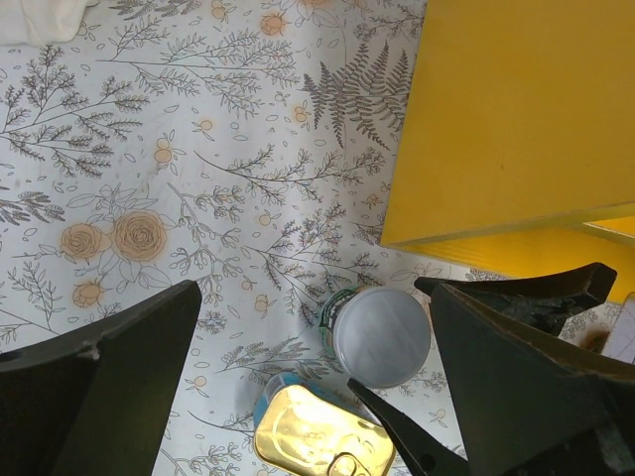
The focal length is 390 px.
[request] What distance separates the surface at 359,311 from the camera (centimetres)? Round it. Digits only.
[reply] 26
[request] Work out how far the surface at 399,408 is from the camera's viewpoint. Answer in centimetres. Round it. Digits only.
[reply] 33
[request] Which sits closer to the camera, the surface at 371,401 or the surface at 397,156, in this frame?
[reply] surface at 371,401
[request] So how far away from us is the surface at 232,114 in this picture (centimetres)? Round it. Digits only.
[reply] 31
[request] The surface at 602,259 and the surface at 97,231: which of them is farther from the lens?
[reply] surface at 602,259
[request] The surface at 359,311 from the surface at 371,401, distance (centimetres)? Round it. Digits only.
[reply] 6
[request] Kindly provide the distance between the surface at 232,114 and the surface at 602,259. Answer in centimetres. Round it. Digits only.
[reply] 38
